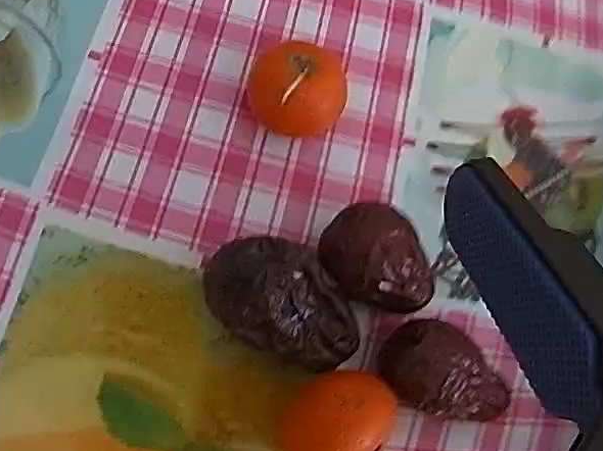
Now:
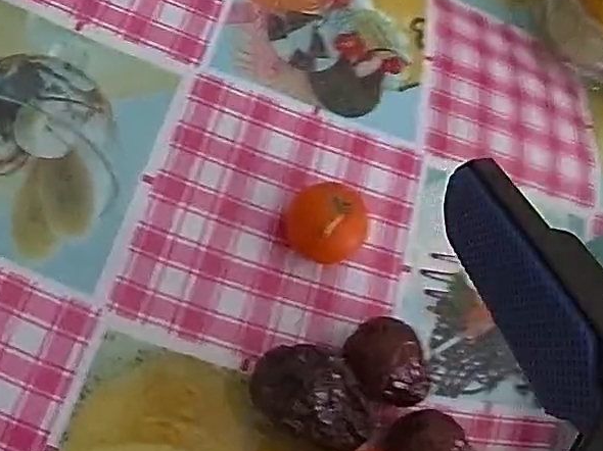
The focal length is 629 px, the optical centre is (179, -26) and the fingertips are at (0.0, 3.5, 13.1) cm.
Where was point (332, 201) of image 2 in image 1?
[294, 61]
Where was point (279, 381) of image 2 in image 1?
[227, 281]
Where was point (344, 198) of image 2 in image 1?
[309, 56]
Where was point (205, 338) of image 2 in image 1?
[158, 231]
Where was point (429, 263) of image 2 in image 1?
[439, 134]
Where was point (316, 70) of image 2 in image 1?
out of view
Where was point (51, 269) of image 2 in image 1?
out of view
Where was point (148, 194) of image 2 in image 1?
[95, 72]
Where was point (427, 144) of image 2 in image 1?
out of view
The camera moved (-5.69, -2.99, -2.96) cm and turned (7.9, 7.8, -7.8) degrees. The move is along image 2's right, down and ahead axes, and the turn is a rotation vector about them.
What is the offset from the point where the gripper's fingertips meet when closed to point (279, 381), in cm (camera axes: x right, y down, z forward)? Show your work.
Same point in image 1: (227, 281)
Lens distortion: too large to triangulate
Depth ≈ 18.5 cm
Right of the camera ≈ 3.5 cm
Down from the camera ≈ 14.3 cm
Offset = (right, down, depth) − fingertips = (3.5, 14.3, 18.5) − (0.0, 3.5, 13.1) = (3.5, 10.8, 5.4) cm
Between the fingers? no
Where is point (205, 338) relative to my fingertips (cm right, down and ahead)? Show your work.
Same point in image 1: (158, 231)
Lens distortion: large, but it has little effect on this depth
Without the rotation = (158, 231) rotated by (-7.9, -7.8, 7.8) degrees = (23, 333)
Disparity in x = 23 − 205 = -182 px
Pixels from centre = 23 − 179 = -156 px
Depth = (focal length × move right − pixels from centre × move ahead) ÷ disparity = (629 × (-5.69) − (-156) × (-2.96)) ÷ (-182) = (-3579.01 − 461.76) ÷ (-182) = -4040.77 ÷ (-182) = 22.2 cm
Right of the camera ≈ 1.1 cm
Down from the camera ≈ 14.6 cm
Offset = (right, down, depth) − fingertips = (1.1, 14.6, 22.2) − (0.0, 3.5, 13.1) = (1.1, 11.1, 9.1) cm
Between the fingers? no
